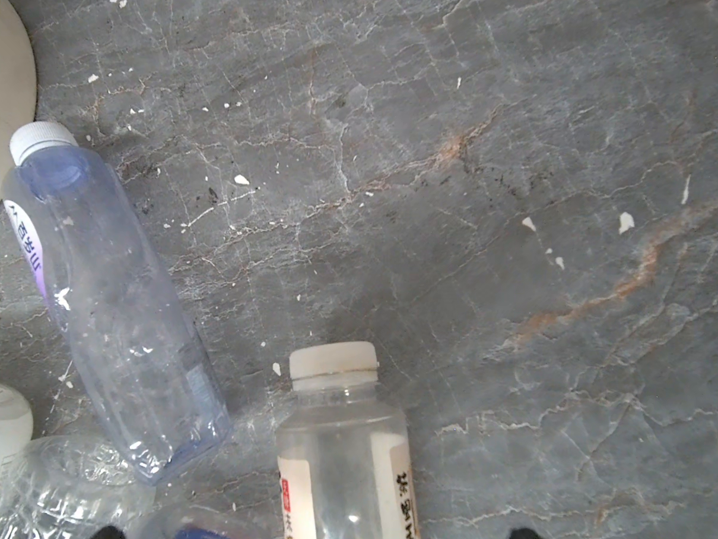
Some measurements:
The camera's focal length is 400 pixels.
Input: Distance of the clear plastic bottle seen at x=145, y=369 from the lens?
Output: Somewhere near 0.178 m.
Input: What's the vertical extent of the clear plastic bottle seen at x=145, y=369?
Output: I'd say 0.054 m.
